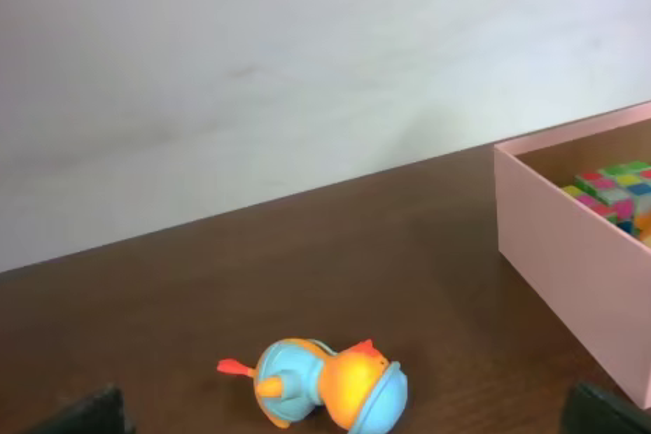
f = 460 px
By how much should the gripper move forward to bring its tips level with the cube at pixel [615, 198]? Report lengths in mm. Roughly 253 millimetres ahead of the tips.
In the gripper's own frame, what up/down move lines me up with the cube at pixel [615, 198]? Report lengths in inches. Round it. The gripper's vertical error to the cube at pixel [615, 198], expressed in its own frame, is 2 inches down.
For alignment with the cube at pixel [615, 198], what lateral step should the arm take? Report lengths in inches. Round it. Roughly 8 inches right for the cube at pixel [615, 198].
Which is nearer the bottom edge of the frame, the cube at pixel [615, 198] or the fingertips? The fingertips are closer to the bottom edge than the cube at pixel [615, 198].
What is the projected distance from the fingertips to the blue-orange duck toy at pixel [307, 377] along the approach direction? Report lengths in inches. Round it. Around 6 inches to go.
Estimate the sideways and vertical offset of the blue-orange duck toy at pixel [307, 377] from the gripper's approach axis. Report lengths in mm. In gripper coordinates, pointing the fingers straight at the blue-orange duck toy at pixel [307, 377] calls for a shift of 26 millimetres left and 122 millimetres down.
